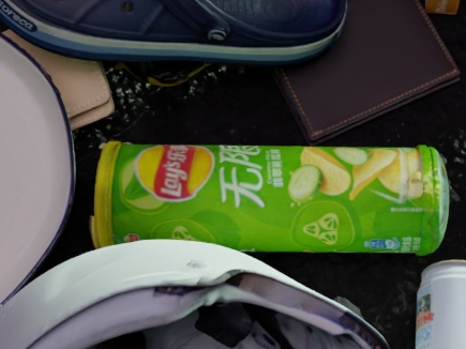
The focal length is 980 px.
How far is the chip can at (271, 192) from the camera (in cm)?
62.8
